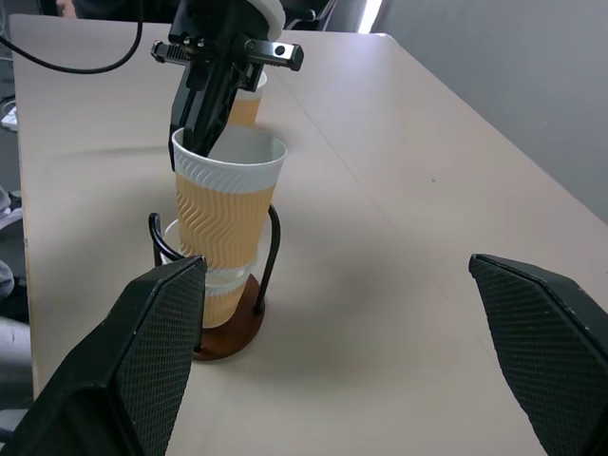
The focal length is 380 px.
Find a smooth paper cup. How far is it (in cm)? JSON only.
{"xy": [224, 187], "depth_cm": 21.2}
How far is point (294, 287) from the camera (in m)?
0.373
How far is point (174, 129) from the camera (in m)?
0.236
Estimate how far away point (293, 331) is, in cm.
34.2
